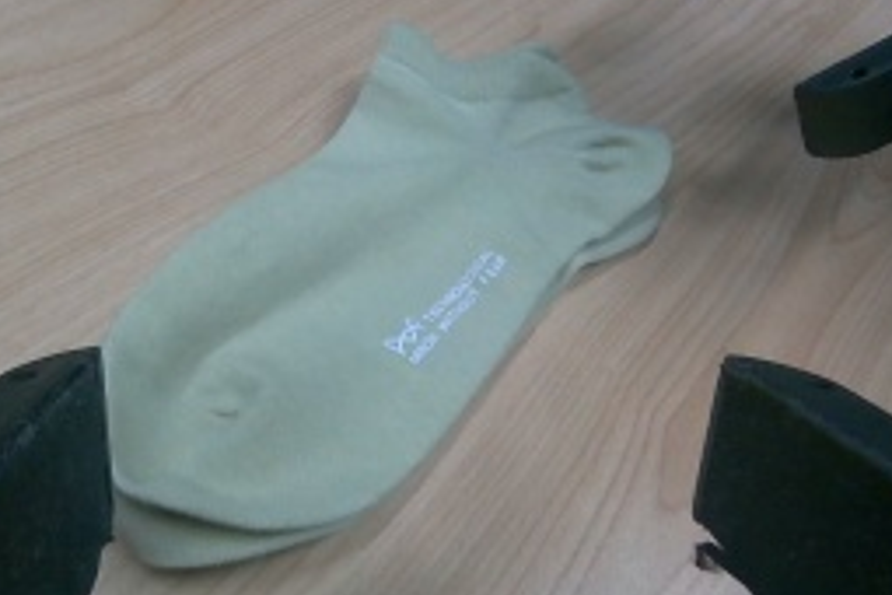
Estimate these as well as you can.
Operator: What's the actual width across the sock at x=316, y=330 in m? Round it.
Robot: 0.08 m
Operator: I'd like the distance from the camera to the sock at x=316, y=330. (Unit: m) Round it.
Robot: 0.19 m
